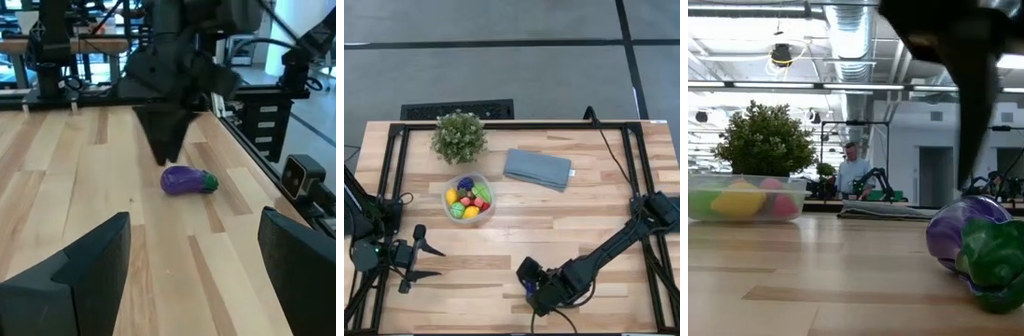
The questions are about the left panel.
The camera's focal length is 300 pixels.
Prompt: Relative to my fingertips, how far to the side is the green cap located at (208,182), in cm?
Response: Right 4.7 cm

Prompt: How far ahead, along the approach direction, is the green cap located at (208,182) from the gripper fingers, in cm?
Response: ~27.3 cm

